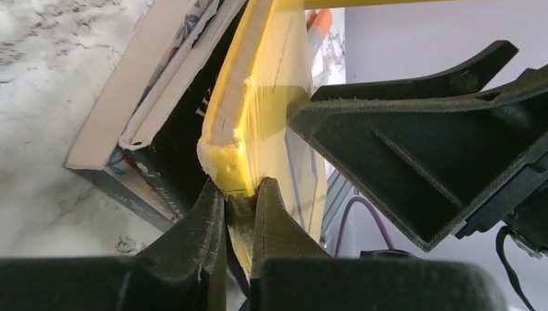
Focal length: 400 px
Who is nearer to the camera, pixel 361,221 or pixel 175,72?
pixel 175,72
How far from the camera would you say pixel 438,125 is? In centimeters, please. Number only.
16.5
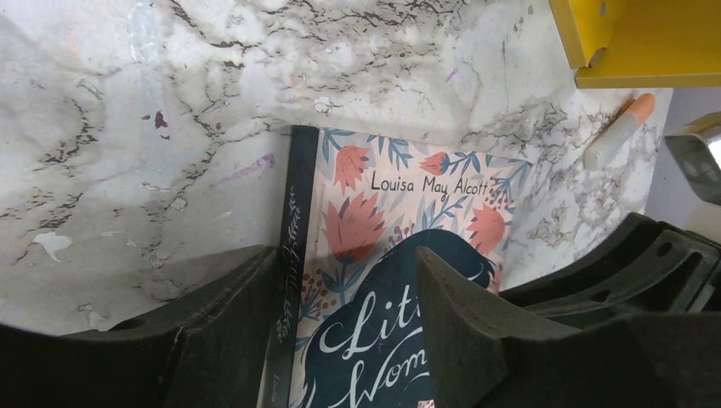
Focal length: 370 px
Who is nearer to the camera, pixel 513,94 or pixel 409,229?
pixel 409,229
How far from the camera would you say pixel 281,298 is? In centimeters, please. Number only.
14.7
